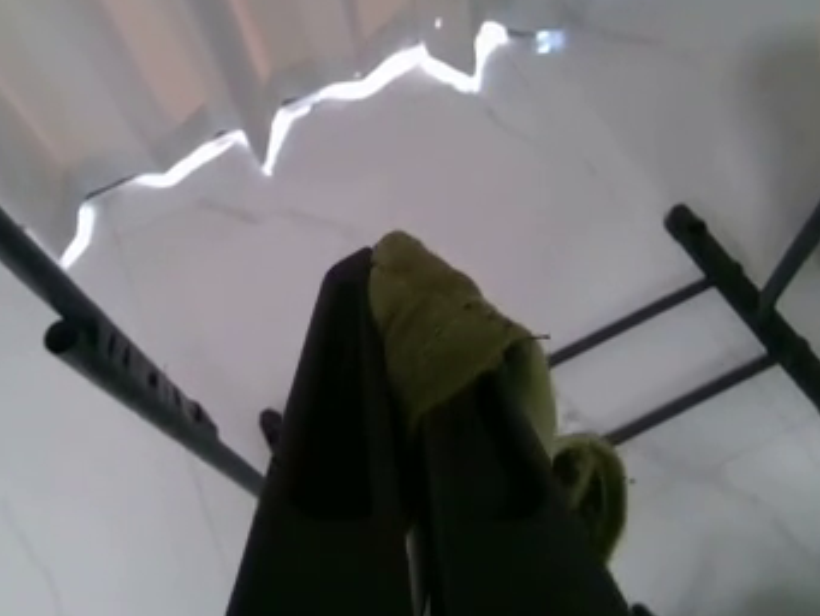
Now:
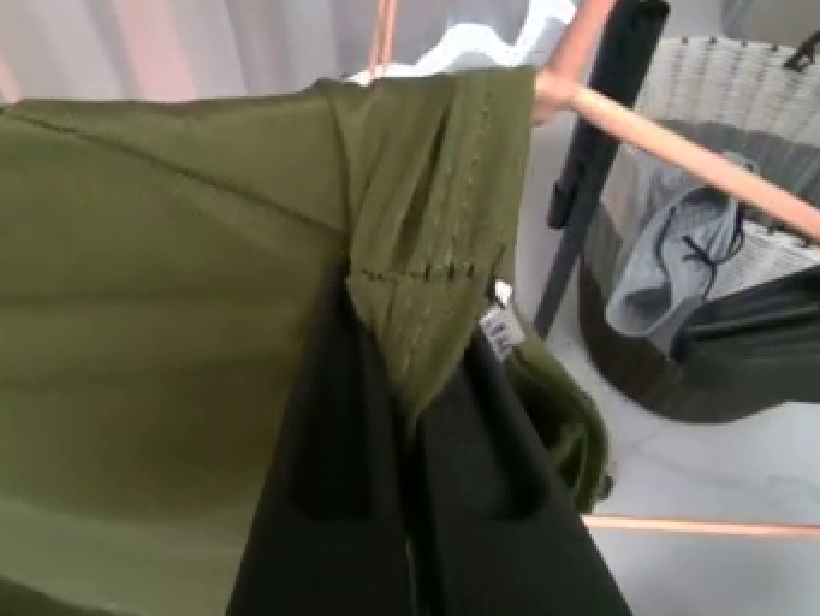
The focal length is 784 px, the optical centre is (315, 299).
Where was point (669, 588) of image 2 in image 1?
out of view
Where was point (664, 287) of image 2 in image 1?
out of view
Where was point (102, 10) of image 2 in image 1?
out of view
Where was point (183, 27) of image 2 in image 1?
out of view
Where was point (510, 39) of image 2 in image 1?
out of view
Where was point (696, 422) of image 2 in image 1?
out of view
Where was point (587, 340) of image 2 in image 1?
out of view
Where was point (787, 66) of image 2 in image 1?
out of view
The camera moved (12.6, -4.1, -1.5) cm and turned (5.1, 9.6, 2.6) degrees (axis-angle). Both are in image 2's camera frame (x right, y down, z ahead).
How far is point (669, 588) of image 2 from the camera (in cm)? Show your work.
In image 1: out of view, so can't triangulate
Estimated depth ≈ 106.5 cm
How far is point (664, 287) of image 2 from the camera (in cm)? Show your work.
In image 1: out of view, so can't triangulate
Estimated depth ≈ 85.3 cm
